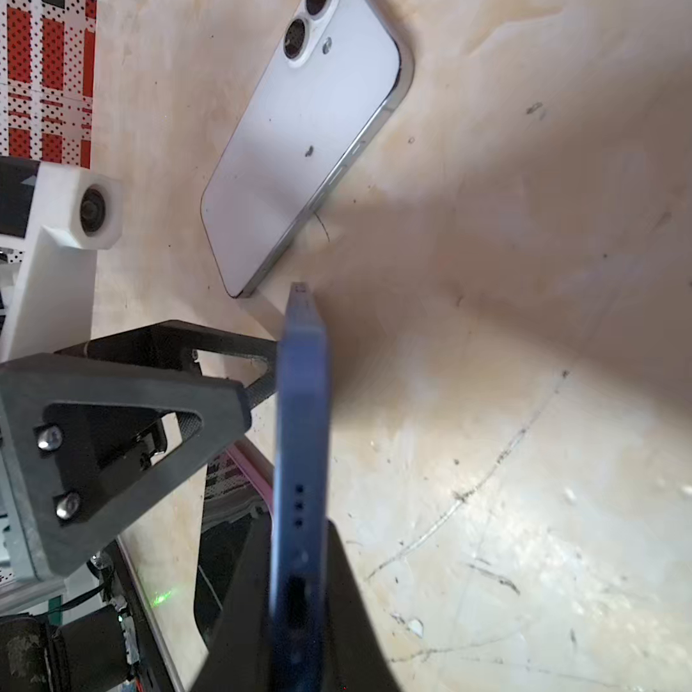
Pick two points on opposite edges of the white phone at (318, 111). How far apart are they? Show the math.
Real size ~ 14.6 cm
Edges: (225, 288), (375, 5)
Apparent size = sqrt((375 - 225)**2 + (288 - 5)**2) = 320 px
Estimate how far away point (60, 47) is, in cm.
49.2
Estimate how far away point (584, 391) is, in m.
0.116
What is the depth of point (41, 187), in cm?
16.8
